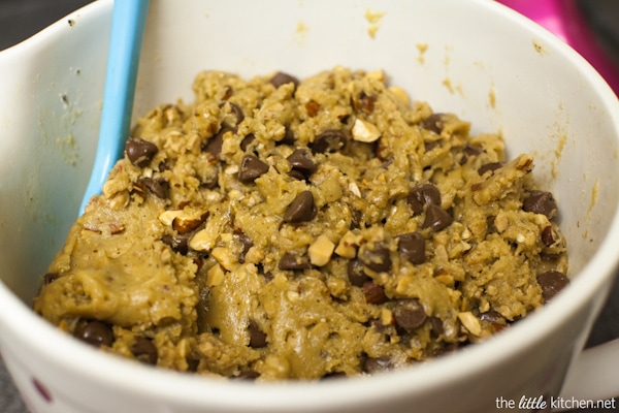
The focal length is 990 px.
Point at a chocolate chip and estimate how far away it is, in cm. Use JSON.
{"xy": [94, 332], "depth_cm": 28.4}
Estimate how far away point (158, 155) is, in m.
0.348
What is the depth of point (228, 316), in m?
0.315
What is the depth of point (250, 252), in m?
0.319
